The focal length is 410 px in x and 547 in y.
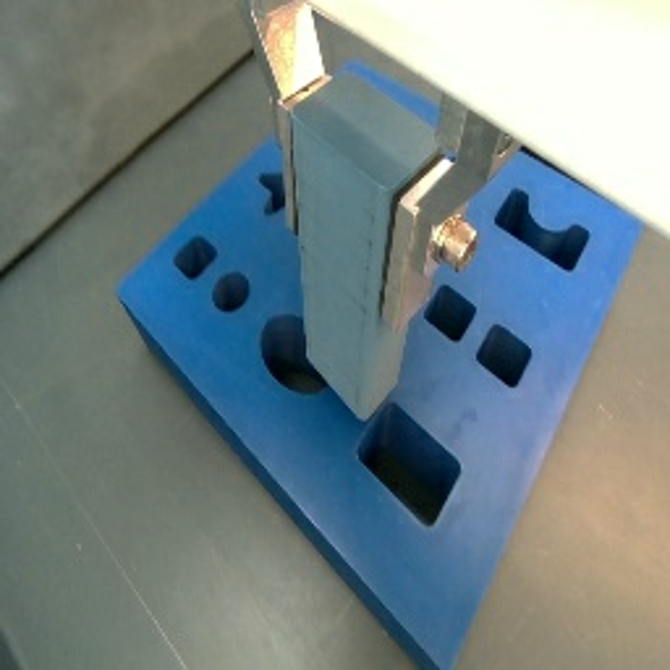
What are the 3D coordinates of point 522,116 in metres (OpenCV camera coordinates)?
(0.036, -0.030, 0.074)

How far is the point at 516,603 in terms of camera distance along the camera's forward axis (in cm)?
20.9

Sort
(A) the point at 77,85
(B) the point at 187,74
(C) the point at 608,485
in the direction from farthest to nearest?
(B) the point at 187,74, (A) the point at 77,85, (C) the point at 608,485

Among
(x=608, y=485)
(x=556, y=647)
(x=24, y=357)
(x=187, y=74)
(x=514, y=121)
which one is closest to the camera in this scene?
(x=514, y=121)

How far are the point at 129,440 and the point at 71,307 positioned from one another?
0.343 feet

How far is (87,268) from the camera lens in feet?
1.05

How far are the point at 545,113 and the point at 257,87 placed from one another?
38.7 centimetres

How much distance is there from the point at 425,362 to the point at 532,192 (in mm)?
123

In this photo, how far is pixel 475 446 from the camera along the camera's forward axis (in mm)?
193

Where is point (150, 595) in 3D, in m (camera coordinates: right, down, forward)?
(-0.095, 0.104, 0.219)

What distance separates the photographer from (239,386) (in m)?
0.21

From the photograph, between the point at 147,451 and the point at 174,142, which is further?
the point at 174,142

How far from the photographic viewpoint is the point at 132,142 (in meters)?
0.37

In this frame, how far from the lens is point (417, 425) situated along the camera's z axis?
7.89 inches

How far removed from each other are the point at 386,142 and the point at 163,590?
0.670 feet

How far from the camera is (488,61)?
75mm

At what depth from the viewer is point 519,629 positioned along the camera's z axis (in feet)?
0.67

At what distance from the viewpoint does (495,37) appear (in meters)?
0.07

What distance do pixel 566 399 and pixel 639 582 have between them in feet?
0.28

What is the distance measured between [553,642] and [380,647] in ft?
0.28

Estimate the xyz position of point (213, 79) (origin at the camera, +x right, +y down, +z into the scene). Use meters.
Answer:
(-0.114, -0.193, 0.406)

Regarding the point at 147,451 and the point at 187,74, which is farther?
the point at 187,74

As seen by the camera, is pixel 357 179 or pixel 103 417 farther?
pixel 103 417
